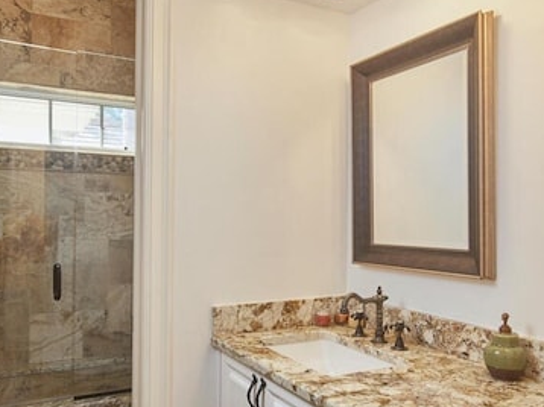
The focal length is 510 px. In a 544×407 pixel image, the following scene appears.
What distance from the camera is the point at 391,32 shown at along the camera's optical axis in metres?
1.99

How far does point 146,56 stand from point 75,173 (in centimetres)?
171

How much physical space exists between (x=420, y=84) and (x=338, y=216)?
2.07 ft

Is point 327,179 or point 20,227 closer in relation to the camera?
point 327,179

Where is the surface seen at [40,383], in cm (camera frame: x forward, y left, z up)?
(305, 143, -111)

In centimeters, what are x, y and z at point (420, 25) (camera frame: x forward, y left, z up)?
(185, -52, 62)

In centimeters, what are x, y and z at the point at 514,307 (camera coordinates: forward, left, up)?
(146, -72, -31)

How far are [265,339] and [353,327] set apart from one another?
410 mm

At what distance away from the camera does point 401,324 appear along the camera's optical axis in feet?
5.57

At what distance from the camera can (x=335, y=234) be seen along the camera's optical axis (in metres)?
2.15

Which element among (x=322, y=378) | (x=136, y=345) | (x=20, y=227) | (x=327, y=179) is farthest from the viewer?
(x=20, y=227)

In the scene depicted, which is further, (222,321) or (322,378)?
(222,321)

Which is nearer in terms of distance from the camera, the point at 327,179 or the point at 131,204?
the point at 327,179

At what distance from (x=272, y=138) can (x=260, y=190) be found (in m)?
0.21

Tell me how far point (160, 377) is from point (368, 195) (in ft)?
3.47

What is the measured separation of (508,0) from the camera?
1.54 m

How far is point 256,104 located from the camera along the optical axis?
2.02 meters

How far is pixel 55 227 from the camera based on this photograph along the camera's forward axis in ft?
10.7

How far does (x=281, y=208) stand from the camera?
6.71ft

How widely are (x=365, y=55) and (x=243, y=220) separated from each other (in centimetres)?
84

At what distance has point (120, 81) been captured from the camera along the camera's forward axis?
3.33 meters

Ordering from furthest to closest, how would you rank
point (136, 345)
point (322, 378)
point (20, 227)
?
1. point (20, 227)
2. point (136, 345)
3. point (322, 378)

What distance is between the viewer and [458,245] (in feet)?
5.34
